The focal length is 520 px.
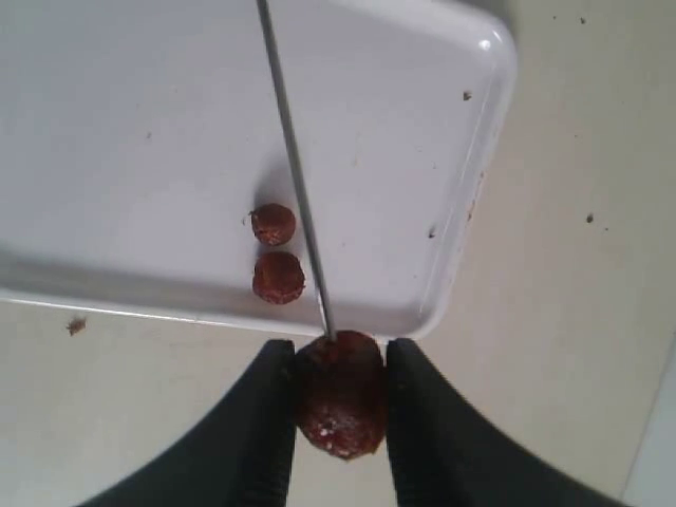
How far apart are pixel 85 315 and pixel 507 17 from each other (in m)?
0.275

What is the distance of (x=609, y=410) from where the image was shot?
1.291 ft

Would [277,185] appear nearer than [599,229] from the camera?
Yes

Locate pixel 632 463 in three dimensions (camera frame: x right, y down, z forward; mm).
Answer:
(234, 182, 416)

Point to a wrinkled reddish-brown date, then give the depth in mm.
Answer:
[340, 394], 110 mm

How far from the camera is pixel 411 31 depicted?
0.902 feet

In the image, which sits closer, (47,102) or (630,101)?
(47,102)

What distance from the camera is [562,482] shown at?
0.215 ft

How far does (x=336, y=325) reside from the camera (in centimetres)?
30.9

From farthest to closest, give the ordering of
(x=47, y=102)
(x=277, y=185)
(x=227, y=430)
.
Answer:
1. (x=277, y=185)
2. (x=47, y=102)
3. (x=227, y=430)

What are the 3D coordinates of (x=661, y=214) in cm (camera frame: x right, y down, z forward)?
(22.1, -1.2, 35.7)

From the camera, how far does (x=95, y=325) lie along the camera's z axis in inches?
10.66

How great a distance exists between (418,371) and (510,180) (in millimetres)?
244

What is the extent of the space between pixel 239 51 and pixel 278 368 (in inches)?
7.67

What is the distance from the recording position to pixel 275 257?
0.899 feet

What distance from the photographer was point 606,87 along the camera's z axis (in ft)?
1.046

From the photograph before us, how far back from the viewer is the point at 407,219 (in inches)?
11.97

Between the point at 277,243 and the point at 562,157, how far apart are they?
18.6 centimetres
